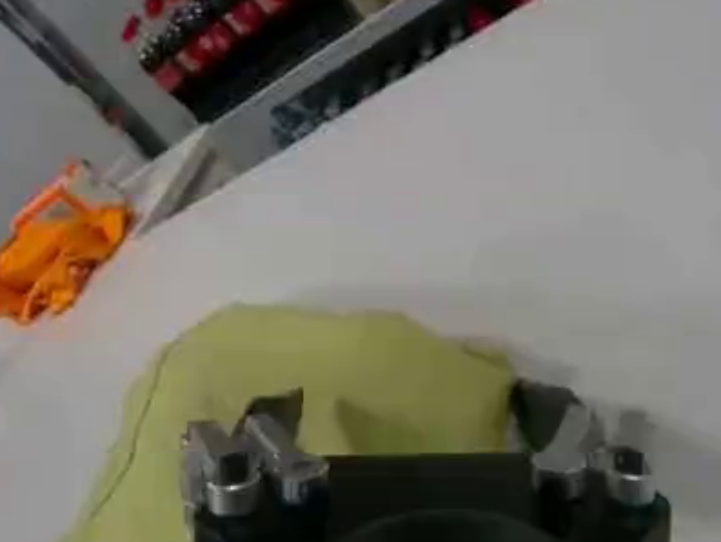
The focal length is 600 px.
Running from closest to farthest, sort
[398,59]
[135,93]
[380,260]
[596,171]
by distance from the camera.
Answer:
1. [596,171]
2. [380,260]
3. [398,59]
4. [135,93]

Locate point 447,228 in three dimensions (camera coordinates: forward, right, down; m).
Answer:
(0.334, 0.049, -0.024)

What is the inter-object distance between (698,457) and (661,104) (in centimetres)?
18.4

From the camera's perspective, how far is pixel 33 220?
92.3cm

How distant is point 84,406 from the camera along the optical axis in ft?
1.629

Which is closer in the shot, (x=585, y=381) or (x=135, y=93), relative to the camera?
(x=585, y=381)

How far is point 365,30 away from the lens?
1.013 meters

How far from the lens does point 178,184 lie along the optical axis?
868 millimetres

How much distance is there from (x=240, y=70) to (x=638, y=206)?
103.7cm

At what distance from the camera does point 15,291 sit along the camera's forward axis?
88.6 centimetres

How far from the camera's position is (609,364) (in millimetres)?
210

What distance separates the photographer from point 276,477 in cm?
14.3

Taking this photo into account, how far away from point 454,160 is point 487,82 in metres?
0.081

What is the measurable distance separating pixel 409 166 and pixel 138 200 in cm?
61.9

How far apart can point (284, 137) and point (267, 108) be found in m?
0.215

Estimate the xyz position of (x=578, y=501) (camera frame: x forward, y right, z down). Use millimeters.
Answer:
(133, 50, 52)

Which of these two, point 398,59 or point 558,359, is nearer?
point 558,359

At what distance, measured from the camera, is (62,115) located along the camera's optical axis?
211.7 centimetres

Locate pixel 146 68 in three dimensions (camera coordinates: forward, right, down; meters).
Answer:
(1.196, -0.415, -0.393)

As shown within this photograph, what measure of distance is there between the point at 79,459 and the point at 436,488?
37.6cm

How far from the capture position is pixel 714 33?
294mm

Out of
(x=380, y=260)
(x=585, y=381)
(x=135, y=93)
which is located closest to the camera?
(x=585, y=381)

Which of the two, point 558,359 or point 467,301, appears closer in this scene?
point 558,359
